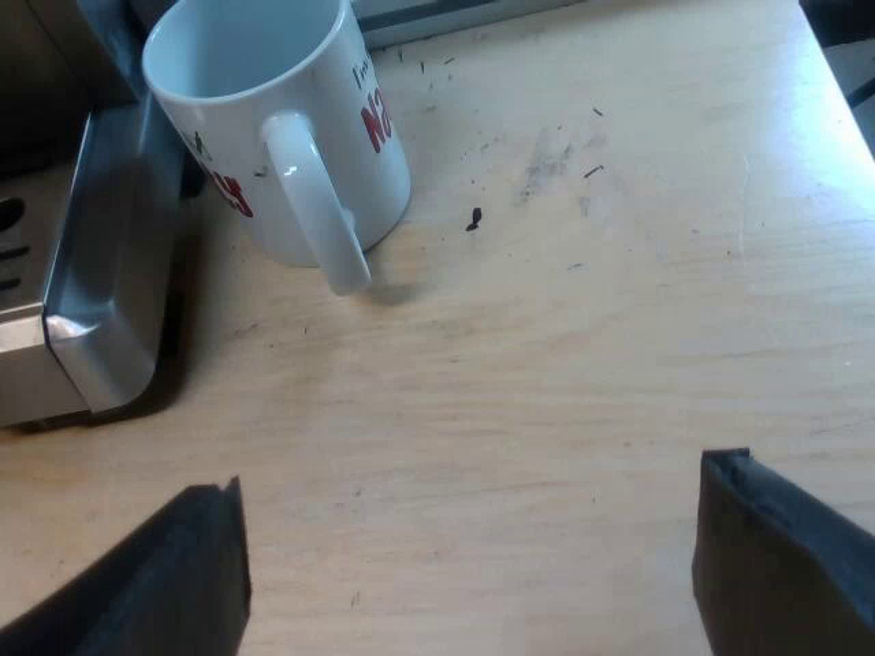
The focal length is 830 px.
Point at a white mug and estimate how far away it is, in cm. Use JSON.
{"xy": [295, 160], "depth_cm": 28.6}
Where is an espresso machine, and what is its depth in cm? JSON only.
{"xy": [92, 156], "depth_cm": 35.3}
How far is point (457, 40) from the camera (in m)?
0.429
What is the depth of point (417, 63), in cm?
42.6
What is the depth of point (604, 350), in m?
0.310
